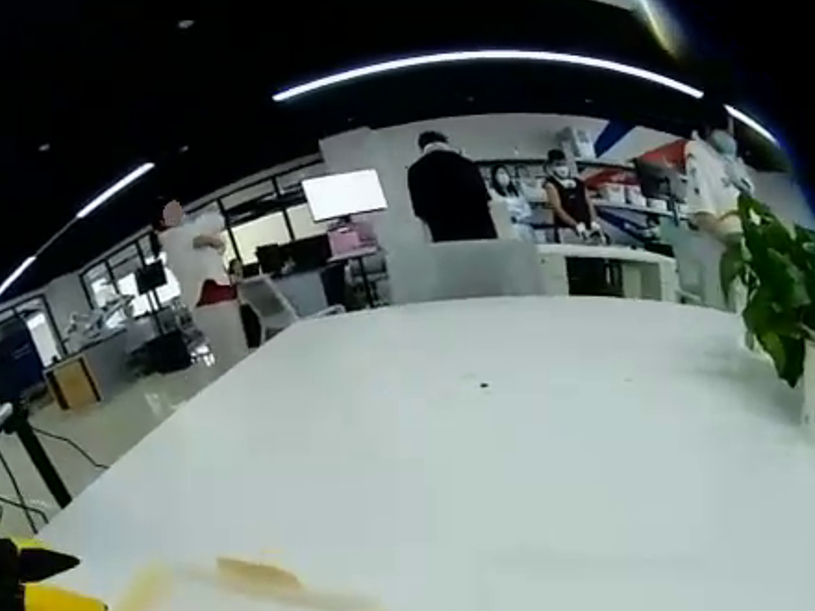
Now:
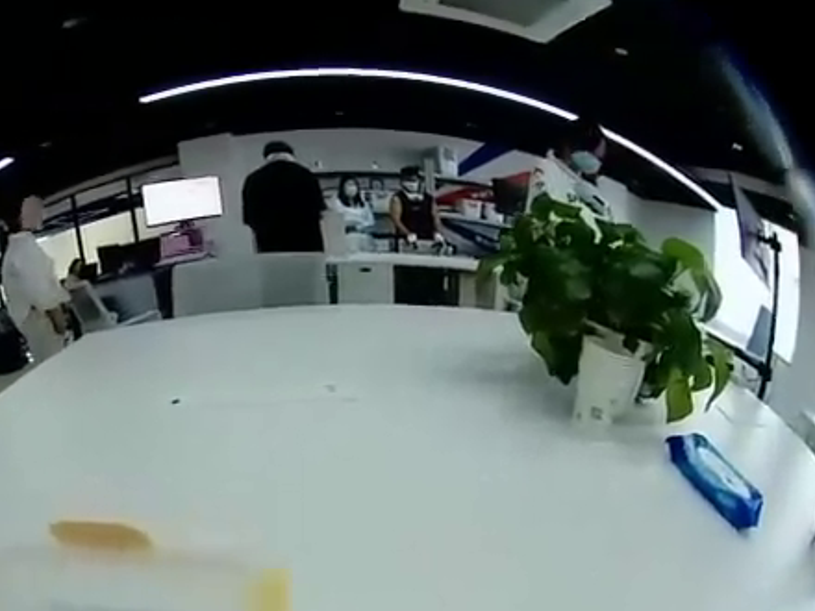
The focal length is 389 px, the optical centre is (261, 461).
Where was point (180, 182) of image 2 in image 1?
[336, 177]
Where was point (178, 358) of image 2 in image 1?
[437, 344]
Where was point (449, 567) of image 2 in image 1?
out of view
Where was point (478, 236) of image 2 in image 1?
[626, 222]
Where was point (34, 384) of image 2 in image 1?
[263, 369]
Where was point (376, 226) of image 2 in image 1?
[533, 216]
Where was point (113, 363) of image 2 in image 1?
[358, 349]
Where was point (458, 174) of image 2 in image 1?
[596, 157]
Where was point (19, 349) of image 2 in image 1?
[185, 348]
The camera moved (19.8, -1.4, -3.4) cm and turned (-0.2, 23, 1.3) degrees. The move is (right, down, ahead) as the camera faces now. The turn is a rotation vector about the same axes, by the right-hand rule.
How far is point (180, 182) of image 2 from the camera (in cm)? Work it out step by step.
Same point in image 1: (336, 177)
Lens distortion: too large to triangulate
Depth by eye ≈ 211.9 cm
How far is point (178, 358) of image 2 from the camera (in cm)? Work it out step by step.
Same point in image 1: (437, 344)
Lens distortion: too large to triangulate
Depth by eye ≈ 70.5 cm
